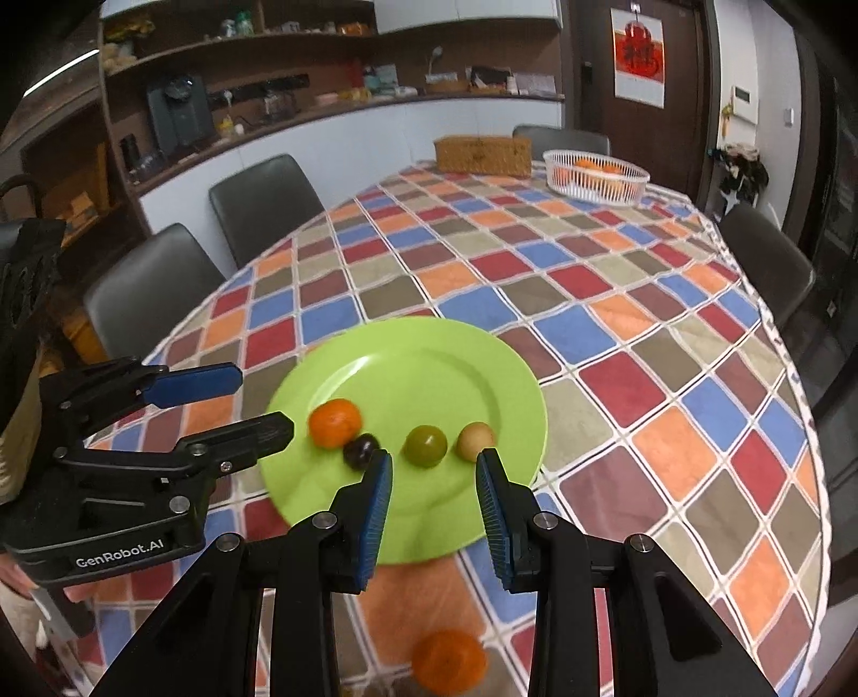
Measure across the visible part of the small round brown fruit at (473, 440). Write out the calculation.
True span ≈ 2.8 cm
Endpoints: (458, 454), (490, 427)
Apparent span = √((490 − 458)² + (454 − 427)²) = 42 px
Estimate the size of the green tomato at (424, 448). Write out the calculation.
True span ≈ 2.8 cm
Endpoints: (416, 464), (435, 427)
Apparent span = √((435 − 416)² + (464 − 427)²) = 42 px
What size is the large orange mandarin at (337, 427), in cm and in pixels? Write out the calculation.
True span ≈ 3.3 cm
Endpoints: (321, 404), (347, 442)
Apparent span = √((347 − 321)² + (442 − 404)²) = 46 px
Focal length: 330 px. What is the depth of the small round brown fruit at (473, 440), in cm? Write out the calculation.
Depth = focal length × true span ÷ apparent span = 330 × 2.8 ÷ 42 = 22.0 cm
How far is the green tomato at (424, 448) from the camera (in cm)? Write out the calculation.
Depth = focal length × true span ÷ apparent span = 330 × 2.8 ÷ 42 = 22.0 cm
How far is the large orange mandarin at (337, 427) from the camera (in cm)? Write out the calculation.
Depth = focal length × true span ÷ apparent span = 330 × 3.3 ÷ 46 = 23.7 cm
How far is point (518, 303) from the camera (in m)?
0.35
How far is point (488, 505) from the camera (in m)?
0.09
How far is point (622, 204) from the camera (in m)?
0.57
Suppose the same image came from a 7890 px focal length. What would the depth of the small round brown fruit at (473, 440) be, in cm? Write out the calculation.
Depth = focal length × true span ÷ apparent span = 7890 × 2.8 ÷ 42 = 526.0 cm
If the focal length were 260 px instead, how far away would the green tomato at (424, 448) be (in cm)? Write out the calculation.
Depth = focal length × true span ÷ apparent span = 260 × 2.8 ÷ 42 = 17.3 cm
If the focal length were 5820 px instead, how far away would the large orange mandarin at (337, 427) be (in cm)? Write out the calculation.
Depth = focal length × true span ÷ apparent span = 5820 × 3.3 ÷ 46 = 417.5 cm
